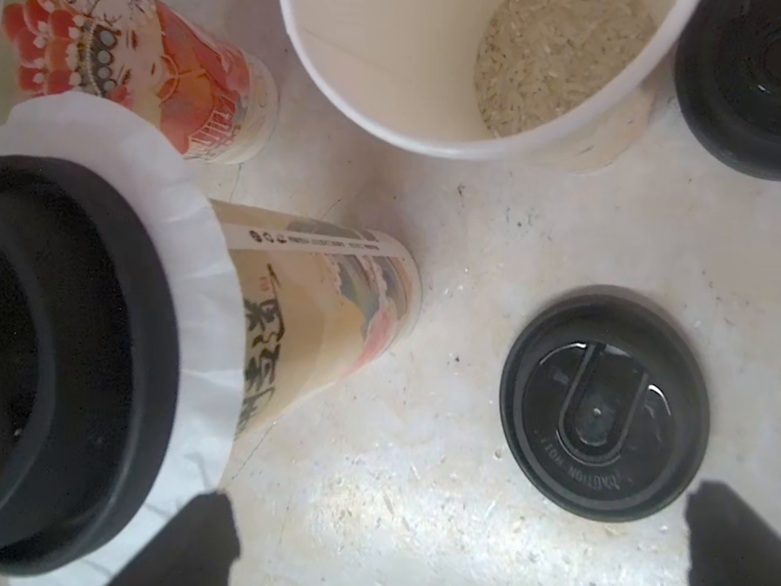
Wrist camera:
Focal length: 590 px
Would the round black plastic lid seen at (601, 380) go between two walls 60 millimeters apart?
Nope.
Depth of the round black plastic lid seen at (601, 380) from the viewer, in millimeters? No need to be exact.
248
